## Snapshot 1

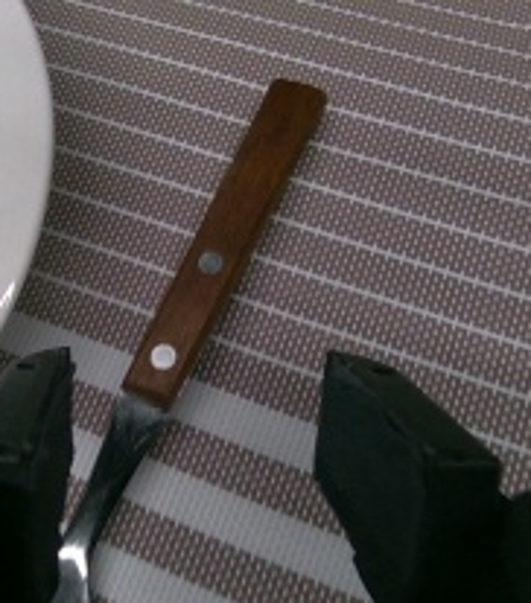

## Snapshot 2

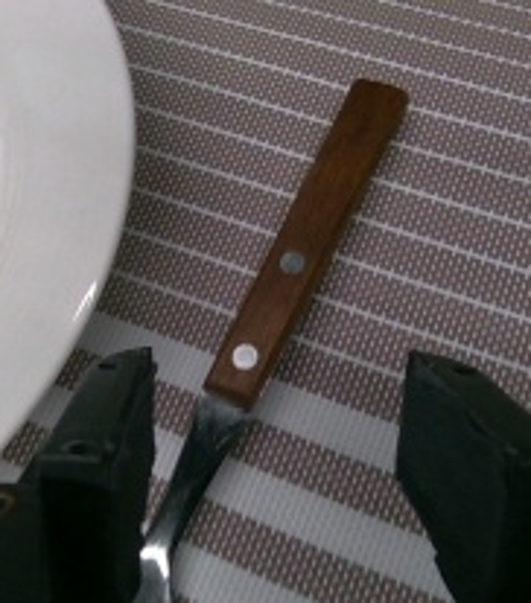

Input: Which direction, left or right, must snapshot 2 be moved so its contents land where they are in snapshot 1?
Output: left
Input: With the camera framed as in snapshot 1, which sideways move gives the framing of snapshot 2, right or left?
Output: left
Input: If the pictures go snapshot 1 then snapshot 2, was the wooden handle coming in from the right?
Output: no
